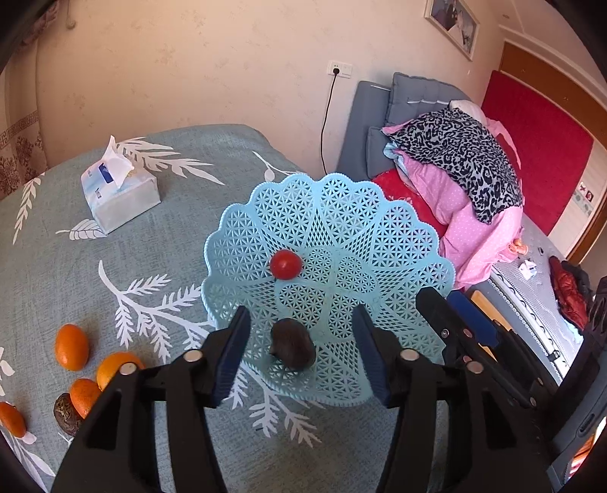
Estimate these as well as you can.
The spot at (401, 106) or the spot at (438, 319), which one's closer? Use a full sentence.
Between the spot at (438, 319) and the spot at (401, 106), the one that comes first in depth is the spot at (438, 319).

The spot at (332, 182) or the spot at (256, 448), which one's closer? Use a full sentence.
Between the spot at (256, 448) and the spot at (332, 182), the one that comes first in depth is the spot at (256, 448).

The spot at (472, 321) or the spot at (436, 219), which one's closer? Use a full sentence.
Between the spot at (436, 219) and the spot at (472, 321), the one that comes first in depth is the spot at (472, 321).

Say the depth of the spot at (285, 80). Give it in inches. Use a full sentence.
The estimated depth of the spot at (285, 80) from the camera is 37.2 inches.

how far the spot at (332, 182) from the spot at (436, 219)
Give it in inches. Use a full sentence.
The distance separating the spot at (332, 182) and the spot at (436, 219) is roughly 42.5 inches.

